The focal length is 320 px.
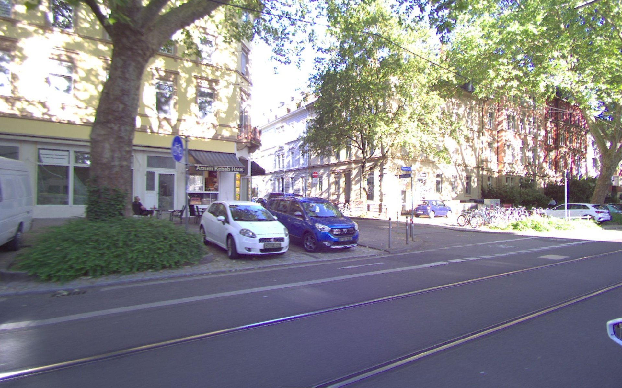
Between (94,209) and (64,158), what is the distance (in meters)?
11.2

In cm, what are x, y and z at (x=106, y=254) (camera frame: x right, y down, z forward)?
(-428, 116, 660)

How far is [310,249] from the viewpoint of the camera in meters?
10.1

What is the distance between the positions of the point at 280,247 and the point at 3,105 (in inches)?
631

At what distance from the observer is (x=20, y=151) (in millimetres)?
15303

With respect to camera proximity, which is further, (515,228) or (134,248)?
(515,228)

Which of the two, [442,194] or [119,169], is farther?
[442,194]

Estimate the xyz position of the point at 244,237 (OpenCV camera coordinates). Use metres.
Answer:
(-1.77, 1.02, 8.25)

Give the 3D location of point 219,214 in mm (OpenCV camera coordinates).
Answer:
(-2674, 505, 9099)

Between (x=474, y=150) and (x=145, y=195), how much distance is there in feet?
107

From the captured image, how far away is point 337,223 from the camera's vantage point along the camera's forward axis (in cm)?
985

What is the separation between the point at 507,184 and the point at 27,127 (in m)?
38.0

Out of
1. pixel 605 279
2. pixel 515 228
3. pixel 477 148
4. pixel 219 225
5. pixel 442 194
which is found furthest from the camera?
pixel 477 148

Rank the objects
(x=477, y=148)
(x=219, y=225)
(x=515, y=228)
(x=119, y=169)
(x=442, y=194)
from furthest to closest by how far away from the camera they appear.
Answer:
1. (x=477, y=148)
2. (x=442, y=194)
3. (x=515, y=228)
4. (x=219, y=225)
5. (x=119, y=169)

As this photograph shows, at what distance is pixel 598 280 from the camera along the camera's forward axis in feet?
19.9

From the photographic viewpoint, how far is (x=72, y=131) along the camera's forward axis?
16.3 metres

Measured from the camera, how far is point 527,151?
4018 cm

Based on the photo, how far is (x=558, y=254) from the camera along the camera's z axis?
886 centimetres

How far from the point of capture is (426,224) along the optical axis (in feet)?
60.9

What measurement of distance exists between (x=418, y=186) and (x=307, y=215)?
75.2ft

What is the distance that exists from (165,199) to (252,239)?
502 inches

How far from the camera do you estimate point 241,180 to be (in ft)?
75.0

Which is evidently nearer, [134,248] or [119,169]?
[134,248]
